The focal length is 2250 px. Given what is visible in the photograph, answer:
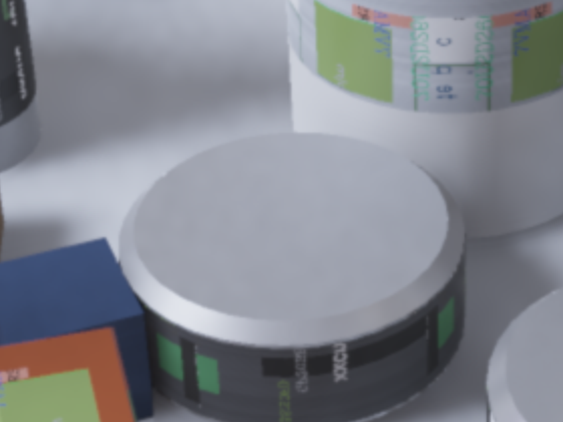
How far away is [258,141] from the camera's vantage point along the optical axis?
577 mm

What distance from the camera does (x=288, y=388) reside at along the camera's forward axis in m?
0.525

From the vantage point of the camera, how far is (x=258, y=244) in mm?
542

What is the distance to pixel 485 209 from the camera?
23.21 inches

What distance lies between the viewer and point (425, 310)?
529mm

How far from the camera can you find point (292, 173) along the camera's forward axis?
1.854 feet
